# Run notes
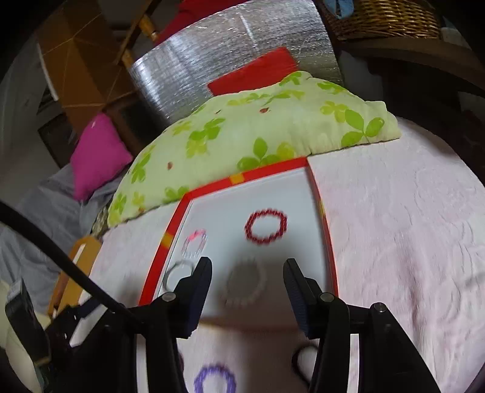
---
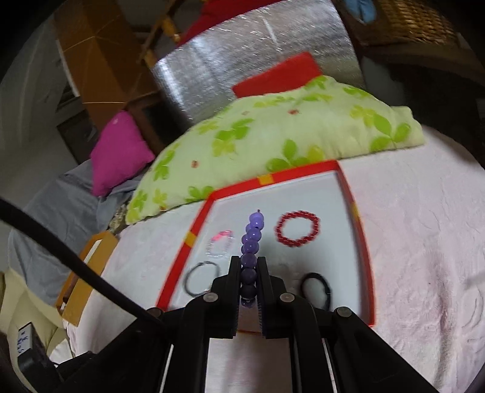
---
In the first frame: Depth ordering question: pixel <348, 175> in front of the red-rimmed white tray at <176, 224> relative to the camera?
Yep
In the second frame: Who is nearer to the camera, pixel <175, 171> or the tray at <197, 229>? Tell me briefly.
Closer: the tray at <197, 229>
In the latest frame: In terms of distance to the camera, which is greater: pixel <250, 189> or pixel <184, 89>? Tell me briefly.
Pixel <184, 89>.
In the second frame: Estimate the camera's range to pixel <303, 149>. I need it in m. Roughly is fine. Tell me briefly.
I'd say 0.33 meters.
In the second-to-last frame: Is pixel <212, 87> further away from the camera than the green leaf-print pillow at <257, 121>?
Yep
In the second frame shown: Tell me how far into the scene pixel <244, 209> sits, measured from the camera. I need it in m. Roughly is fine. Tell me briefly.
Maybe 0.34 meters.
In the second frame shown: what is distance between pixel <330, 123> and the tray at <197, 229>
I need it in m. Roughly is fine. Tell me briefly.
Close to 0.33 meters.
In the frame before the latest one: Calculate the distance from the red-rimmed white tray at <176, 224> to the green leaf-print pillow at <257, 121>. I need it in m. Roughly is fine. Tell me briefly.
0.26 meters or so.
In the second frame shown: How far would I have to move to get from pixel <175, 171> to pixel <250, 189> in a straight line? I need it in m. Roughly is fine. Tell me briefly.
It comes to 0.22 meters.
